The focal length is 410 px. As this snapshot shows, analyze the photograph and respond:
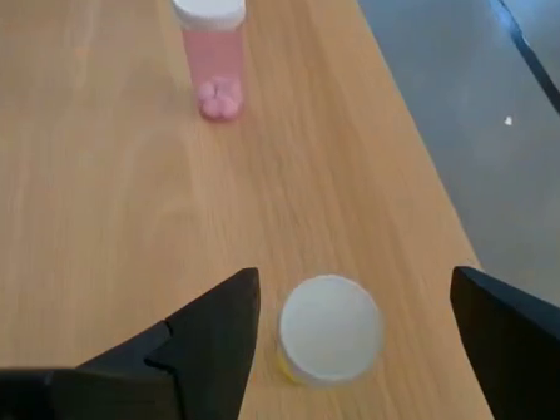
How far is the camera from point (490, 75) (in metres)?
1.609

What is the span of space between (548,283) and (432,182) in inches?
52.26

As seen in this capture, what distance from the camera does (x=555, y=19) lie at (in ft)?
5.905

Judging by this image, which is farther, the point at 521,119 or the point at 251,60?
the point at 521,119

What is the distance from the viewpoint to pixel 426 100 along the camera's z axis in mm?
1529

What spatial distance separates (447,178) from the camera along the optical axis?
1.380 m

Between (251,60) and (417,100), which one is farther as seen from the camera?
(417,100)

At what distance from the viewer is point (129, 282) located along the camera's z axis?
0.538 ft

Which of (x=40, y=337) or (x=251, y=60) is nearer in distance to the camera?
(x=40, y=337)

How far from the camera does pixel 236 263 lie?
16.9cm

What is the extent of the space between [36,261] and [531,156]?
1.665m

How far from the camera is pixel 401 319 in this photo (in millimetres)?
162

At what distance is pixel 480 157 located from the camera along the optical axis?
4.682ft

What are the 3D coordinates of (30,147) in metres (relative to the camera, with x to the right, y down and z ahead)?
(-0.107, -0.027, 0.188)

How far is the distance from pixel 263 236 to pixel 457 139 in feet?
4.830

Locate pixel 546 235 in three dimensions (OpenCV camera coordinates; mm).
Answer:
(917, 86, 1299)

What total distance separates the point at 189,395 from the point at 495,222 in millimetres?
1457

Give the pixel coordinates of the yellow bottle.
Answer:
(328,329)
